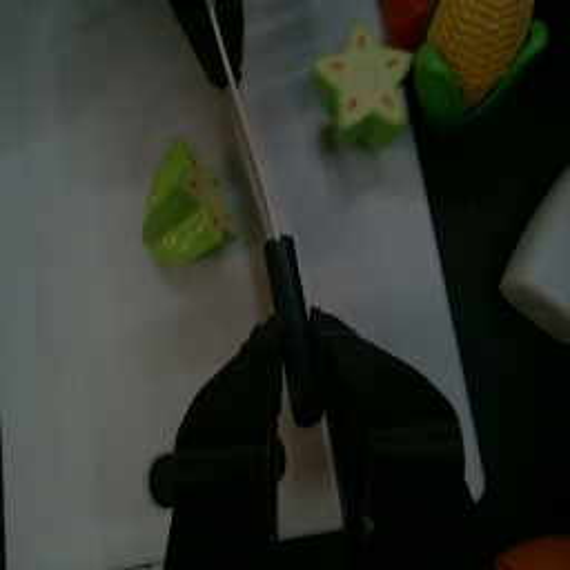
Question: How much distance separates the camera from the star slice at (364,87) (mm)?
Answer: ~170 mm

Question: How much distance separates the camera from the point at (499,230) (mm)?
Answer: ~185 mm

Question: How much distance separates the camera from the point at (286,194) (mm)?
Answer: ~205 mm

